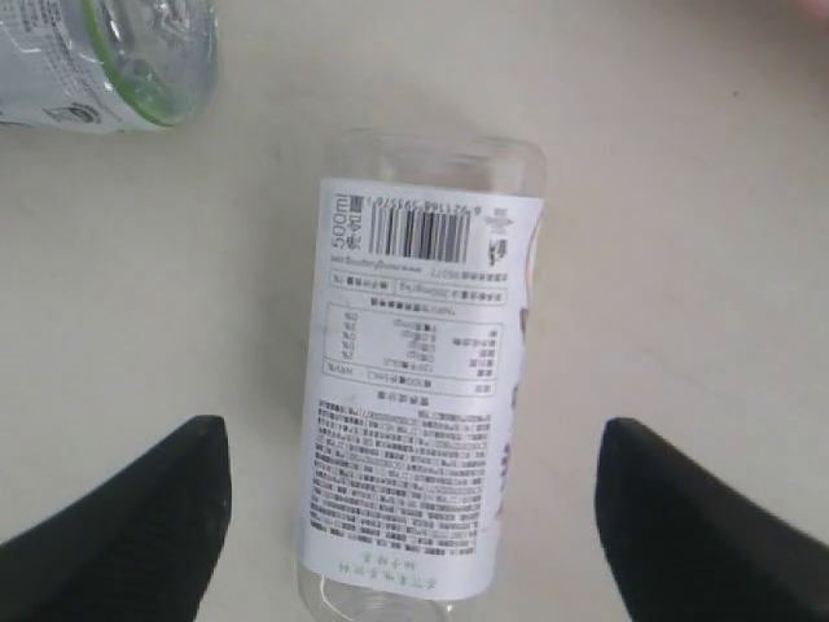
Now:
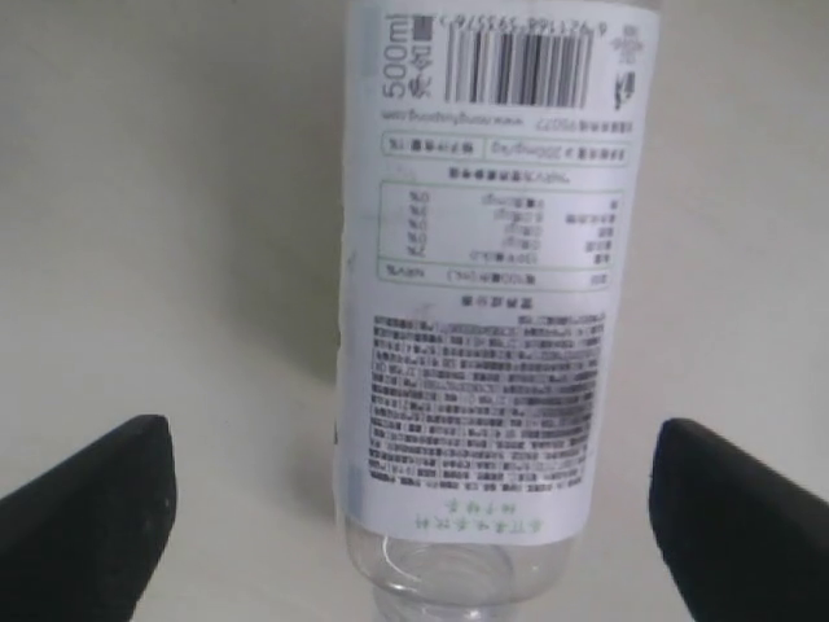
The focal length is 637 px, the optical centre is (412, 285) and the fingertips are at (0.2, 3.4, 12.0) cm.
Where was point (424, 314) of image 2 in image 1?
[351, 402]
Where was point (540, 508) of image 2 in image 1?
[435, 569]
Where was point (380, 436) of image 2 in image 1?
[318, 493]
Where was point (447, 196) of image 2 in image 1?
[369, 317]
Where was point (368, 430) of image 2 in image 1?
[311, 488]
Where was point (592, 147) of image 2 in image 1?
[472, 290]
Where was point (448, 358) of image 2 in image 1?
[367, 437]
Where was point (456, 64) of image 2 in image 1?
[377, 228]
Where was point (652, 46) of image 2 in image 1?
[527, 220]
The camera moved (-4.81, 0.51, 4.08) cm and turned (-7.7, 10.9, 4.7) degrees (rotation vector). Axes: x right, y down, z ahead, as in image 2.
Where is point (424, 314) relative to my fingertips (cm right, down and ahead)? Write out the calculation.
Match in image 1: (351, 402)
Lens distortion: small
Corrected for the turn = (351, 402) rotated by (7.7, -10.9, -4.7) degrees = (234, 327)
Parallax in x = 234 - 424 = -190 px
Pixels from centre = 234 - 412 = -178 px
Depth = (focal length · move right - pixels from centre · move ahead) / parallax = (637 · (-4.81) - (-178) · 4.08) / (-190) = (-3063.97 - (-726.24)) / (-190) = -2337.73 / (-190) = 12.3 cm
Right of the camera = (x - centre x) · depth / focal length = (424 - 412) · 12.3 / 637 = 0.2 cm
Down from the camera = (y - centre y) · depth / focal length = (314 - 285) · 12.3 / 637 = 0.6 cm
From the fingertips = (right, down, depth) - fingertips = (0.2, 0.6, 12.3) - (0.2, 3.4, 12.0) = (0.0, -2.8, 0.3) cm
Between the fingers? no
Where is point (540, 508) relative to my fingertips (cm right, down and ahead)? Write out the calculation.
Match in image 1: (435, 569)
Lens distortion: small
Corrected for the turn = (435, 569) rotated by (7.7, -10.9, -4.7) degrees = (334, 475)
Parallax in x = 334 - 540 = -206 px
Pixels from centre = 334 - 412 = -78 px
Depth = (focal length · move right - pixels from centre · move ahead) / parallax = (637 · (-4.81) - (-78) · 4.08) / (-206) = (-3063.97 - (-318.24)) / (-206) = -2745.73 / (-206) = 13.3 cm
Right of the camera = (x - centre x) · depth / focal length = (540 - 412) · 13.3 / 637 = 2.7 cm
Down from the camera = (y - centre y) · depth / focal length = (508 - 285) · 13.3 / 637 = 4.7 cm
From the fingertips = (right, down, depth) - fingertips = (2.7, 4.7, 13.3) - (0.2, 3.4, 12.0) = (2.5, 1.3, 1.3) cm
Between the fingers? maybe
